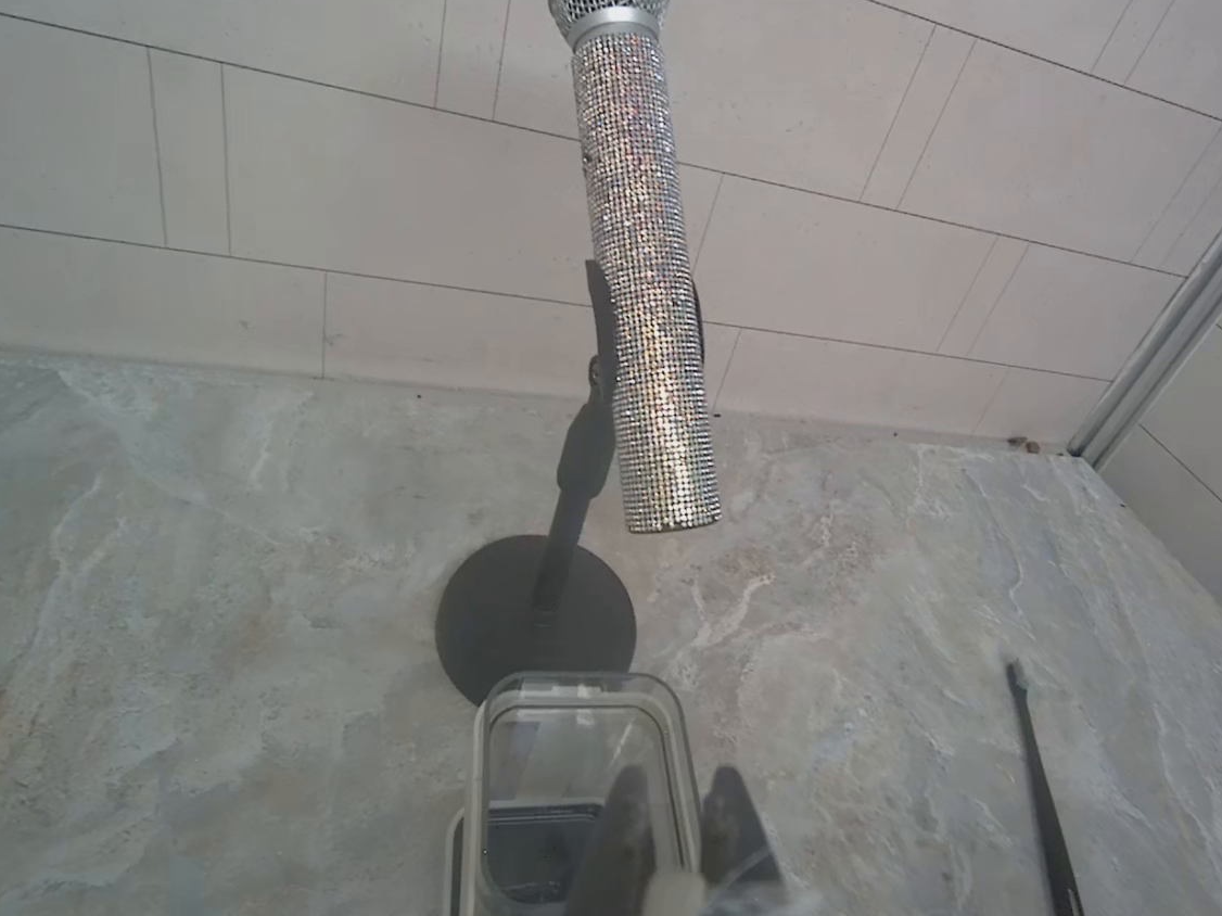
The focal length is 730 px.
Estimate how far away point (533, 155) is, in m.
0.491
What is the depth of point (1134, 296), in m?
0.702
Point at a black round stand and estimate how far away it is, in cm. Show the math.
Location: (494, 638)
Endpoints: (435, 633), (625, 590)
Span in pixels = √((625 − 435)² + (633 − 590)²) = 195 px
Physical span ≈ 10.6 cm
Depth = focal length × physical span / span in pixels = 730 × 10.6 / 195 = 39.7 cm
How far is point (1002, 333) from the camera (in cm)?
68.7
